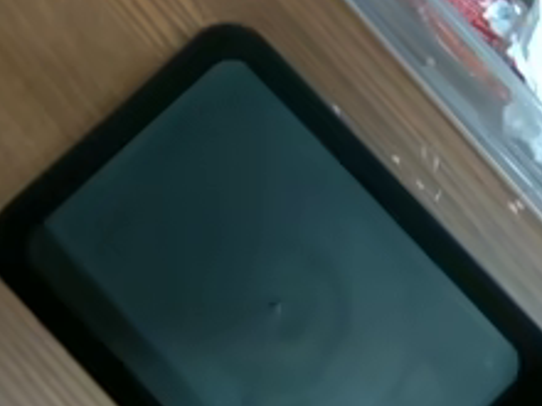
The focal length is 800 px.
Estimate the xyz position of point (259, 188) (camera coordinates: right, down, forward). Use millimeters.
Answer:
(-6, -9, 458)

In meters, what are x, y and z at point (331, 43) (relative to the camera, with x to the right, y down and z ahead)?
(0.036, -0.094, 0.469)

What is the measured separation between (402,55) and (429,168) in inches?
2.69

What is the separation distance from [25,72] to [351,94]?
0.188 metres

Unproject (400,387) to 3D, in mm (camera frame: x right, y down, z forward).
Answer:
(73, 103, 448)

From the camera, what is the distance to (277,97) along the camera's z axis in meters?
0.464

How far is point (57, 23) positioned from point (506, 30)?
10.13 inches

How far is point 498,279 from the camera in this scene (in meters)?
0.457

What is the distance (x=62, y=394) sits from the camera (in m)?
0.445

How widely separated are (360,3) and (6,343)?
0.280m

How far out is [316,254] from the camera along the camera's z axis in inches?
17.91

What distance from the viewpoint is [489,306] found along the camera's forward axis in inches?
17.83

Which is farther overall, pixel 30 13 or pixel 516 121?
pixel 30 13

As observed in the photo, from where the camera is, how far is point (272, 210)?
45.7cm

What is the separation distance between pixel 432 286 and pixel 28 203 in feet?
0.766

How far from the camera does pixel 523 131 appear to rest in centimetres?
43.3

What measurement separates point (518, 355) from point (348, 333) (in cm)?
9.7

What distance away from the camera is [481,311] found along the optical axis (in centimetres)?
45.3

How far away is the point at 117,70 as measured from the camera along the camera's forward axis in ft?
1.525
